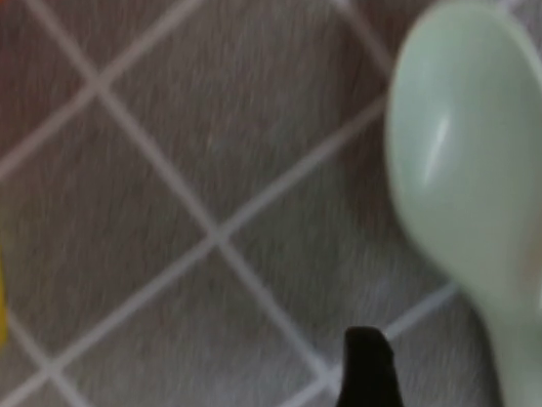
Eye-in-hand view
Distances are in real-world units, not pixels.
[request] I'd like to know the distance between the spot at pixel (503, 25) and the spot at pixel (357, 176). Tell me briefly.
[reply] Approximately 0.046 m.
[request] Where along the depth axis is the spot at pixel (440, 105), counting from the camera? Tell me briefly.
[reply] About 0.138 m.
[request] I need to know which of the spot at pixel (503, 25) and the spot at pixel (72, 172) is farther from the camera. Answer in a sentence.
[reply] The spot at pixel (72, 172) is farther.
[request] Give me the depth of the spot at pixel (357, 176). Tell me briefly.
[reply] Roughly 0.150 m.
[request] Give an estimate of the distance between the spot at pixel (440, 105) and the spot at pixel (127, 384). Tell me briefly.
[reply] Around 0.107 m.
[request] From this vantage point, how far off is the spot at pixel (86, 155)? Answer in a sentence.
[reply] It's 0.158 m away.
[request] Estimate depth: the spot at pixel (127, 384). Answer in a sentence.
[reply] The depth is 0.166 m.
